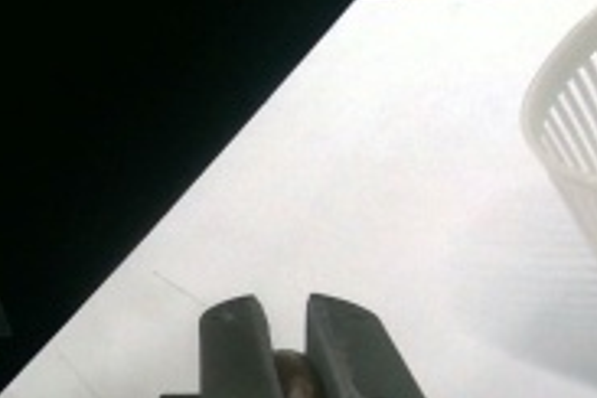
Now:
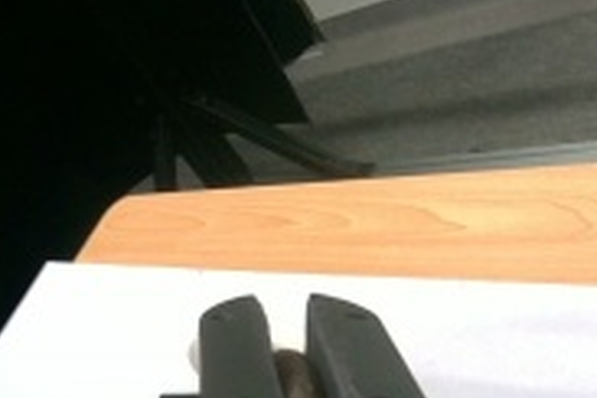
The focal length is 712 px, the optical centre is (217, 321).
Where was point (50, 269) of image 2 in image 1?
[360, 4]
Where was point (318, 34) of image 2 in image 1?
out of view
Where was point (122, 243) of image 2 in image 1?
out of view
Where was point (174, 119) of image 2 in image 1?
out of view
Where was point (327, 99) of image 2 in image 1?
out of view
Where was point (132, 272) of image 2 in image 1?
out of view
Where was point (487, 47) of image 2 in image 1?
out of view
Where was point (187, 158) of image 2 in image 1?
out of view
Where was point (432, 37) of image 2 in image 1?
out of view
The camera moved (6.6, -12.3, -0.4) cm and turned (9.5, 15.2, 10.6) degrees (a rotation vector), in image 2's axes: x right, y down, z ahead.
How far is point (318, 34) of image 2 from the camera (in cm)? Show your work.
Match in image 1: out of view, so can't triangulate
Depth by eye: about 194.6 cm
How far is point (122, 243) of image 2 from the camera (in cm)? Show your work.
Match in image 1: out of view, so can't triangulate
Depth by eye: about 64.0 cm
